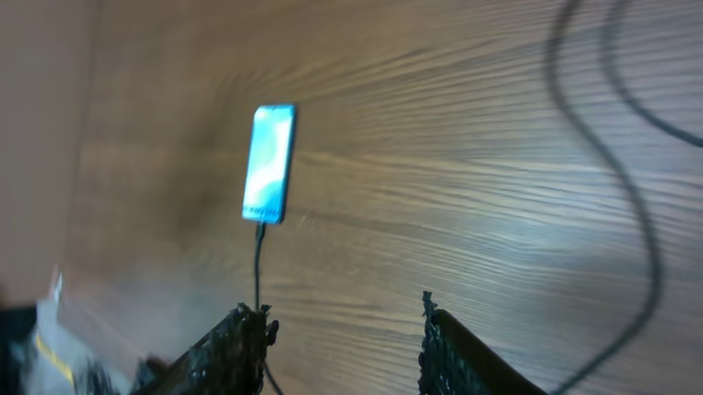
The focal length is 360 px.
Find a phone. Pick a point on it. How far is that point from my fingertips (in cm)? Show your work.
Where the fingertips would meet: pixel (347, 326), depth ≈ 9.5 cm
Phone: pixel (275, 115), depth ≈ 48.6 cm
Forward = object depth - fingertip depth = 48.6 - 9.5 = 39.1 cm
Right of the fingertips ≈ -9.9 cm
Down from the fingertips ≈ -14.4 cm
Total distance = √(forward² + right² + down²) = √(39.1² + (-9.9)² + (-14.4)²) = 42.8 cm
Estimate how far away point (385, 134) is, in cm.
40.1
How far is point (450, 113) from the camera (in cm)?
36.2
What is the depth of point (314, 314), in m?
0.432
